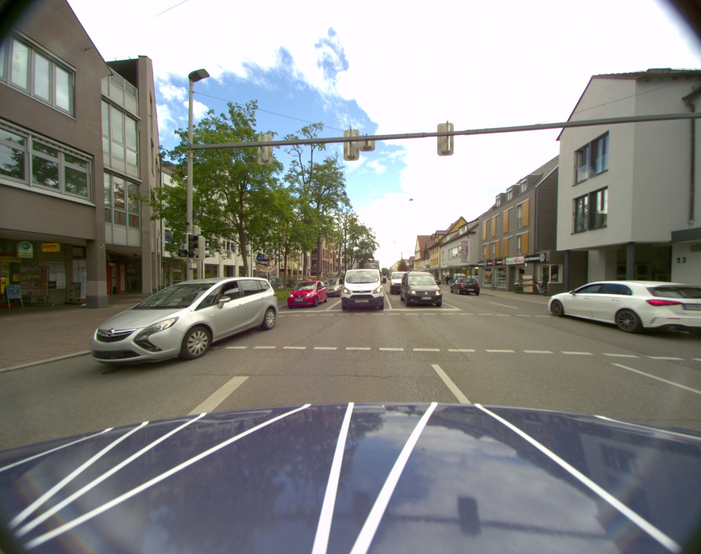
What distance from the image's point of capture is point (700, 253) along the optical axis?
12.0 metres

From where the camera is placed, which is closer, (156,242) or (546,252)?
(156,242)

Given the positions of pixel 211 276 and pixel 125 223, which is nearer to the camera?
pixel 125 223

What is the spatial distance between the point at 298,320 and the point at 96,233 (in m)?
10.8

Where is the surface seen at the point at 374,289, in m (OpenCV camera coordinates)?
(1.09, 0.48, 11.71)

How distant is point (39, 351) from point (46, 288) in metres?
9.75

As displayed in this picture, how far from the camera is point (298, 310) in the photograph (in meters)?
13.3

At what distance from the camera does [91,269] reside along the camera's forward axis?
462 inches

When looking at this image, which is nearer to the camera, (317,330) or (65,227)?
(317,330)

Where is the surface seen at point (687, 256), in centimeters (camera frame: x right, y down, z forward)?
(1706, -119, 1250)

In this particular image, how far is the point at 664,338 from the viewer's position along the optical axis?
5.76m

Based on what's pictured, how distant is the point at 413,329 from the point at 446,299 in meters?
11.3

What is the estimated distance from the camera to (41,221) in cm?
984

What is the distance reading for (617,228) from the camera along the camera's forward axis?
13.5 metres

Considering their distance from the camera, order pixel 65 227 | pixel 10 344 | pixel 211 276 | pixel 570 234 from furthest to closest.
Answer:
pixel 211 276 > pixel 570 234 > pixel 65 227 > pixel 10 344

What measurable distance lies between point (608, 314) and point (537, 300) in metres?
11.5

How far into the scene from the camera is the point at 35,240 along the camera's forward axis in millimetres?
11053

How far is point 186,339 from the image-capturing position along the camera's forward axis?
4.74 m

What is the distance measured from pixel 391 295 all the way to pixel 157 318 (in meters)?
18.7

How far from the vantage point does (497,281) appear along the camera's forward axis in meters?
27.7

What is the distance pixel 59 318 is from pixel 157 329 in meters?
10.1

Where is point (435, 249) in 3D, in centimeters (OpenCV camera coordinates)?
(2007, -722, 5918)

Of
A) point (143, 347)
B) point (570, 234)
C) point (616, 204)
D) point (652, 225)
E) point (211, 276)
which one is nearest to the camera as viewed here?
point (143, 347)
